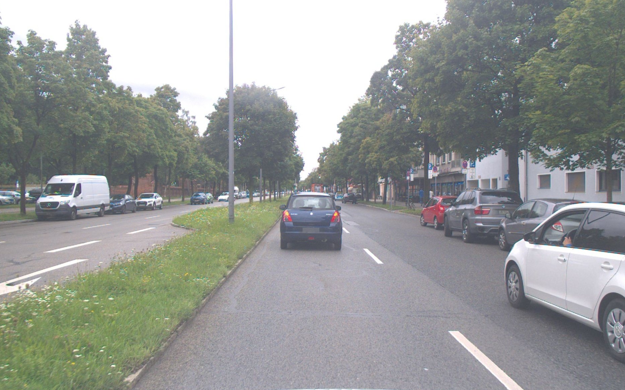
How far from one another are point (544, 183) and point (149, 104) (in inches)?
1498

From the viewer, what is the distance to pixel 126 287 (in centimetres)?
686

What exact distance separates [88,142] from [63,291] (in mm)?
36562

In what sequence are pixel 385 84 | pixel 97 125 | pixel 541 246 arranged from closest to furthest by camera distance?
pixel 541 246
pixel 385 84
pixel 97 125

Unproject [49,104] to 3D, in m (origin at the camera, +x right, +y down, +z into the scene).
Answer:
(-15.57, -5.12, 31.99)

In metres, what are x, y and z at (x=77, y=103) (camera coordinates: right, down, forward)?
(-14.04, -5.21, 32.31)

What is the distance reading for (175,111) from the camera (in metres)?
61.2

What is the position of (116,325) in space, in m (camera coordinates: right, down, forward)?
(-1.76, 1.12, 4.87)

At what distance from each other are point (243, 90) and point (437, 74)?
1997 cm

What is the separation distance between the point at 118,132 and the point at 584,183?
35749 mm

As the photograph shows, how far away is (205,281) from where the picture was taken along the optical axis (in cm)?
758

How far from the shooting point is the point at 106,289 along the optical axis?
22.0 feet

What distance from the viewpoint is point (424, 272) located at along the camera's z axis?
10.5m

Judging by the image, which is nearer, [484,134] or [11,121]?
[484,134]

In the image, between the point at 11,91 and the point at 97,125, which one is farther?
the point at 97,125

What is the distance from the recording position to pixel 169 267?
27.6 ft

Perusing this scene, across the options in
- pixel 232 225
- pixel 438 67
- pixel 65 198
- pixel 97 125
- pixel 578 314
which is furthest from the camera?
pixel 97 125

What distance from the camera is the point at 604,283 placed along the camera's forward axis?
5414 millimetres

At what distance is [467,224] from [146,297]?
44.3 feet

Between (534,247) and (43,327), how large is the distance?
5795 mm

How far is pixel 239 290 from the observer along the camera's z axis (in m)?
8.72

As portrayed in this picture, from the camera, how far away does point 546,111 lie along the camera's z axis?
52.5ft

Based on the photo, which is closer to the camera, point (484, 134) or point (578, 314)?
point (578, 314)
